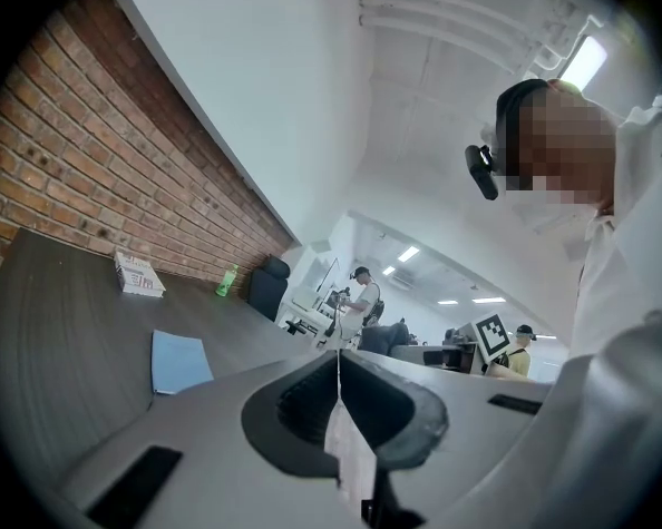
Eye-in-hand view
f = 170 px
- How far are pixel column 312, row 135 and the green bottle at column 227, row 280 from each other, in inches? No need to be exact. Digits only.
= 44
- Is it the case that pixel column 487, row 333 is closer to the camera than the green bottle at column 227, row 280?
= Yep.
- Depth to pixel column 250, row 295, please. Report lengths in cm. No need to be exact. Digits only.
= 130
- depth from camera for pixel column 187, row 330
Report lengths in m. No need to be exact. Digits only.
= 0.45
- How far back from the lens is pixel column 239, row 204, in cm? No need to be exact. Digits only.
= 97
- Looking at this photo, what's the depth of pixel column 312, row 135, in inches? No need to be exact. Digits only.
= 40
